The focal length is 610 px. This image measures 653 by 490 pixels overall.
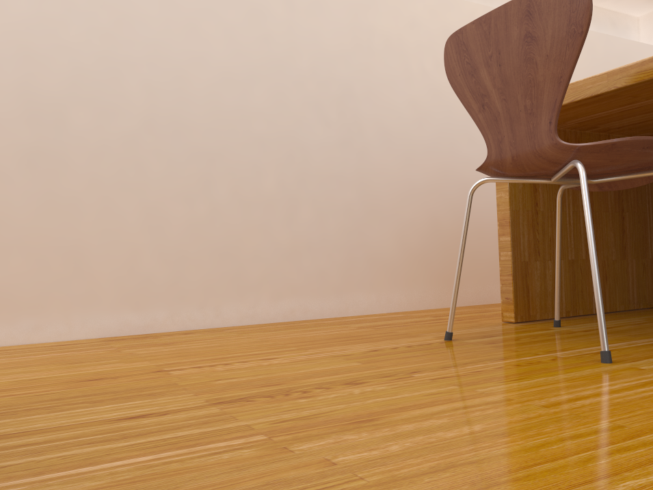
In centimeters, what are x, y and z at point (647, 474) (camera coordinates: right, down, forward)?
(27, 19, 50)

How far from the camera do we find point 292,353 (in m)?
1.27

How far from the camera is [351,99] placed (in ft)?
6.98

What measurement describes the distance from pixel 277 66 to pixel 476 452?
165cm

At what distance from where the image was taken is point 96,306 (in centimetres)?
169

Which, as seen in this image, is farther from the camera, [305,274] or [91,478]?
[305,274]

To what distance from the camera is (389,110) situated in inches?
86.8

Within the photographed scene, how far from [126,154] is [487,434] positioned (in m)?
1.42

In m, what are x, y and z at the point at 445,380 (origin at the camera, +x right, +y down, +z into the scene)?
(0.18, 0.21, 0.92)

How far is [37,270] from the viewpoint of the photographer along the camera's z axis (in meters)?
1.63

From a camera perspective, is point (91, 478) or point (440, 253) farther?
point (440, 253)

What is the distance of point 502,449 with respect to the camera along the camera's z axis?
0.58m

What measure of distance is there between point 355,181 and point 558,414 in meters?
1.49

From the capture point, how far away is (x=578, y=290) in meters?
1.80

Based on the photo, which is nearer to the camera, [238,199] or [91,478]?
[91,478]

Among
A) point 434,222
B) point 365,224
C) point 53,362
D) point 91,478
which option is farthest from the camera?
point 434,222

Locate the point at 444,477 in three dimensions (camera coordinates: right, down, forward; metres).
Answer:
(0.10, 0.20, 0.52)

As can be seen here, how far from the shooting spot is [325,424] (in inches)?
27.5

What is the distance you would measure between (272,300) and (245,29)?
870mm

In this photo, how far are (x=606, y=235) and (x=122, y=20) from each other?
5.20 ft

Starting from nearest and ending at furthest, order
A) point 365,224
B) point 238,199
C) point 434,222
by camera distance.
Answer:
point 238,199, point 365,224, point 434,222

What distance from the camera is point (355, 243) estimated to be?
6.92ft

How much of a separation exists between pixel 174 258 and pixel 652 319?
4.45 ft
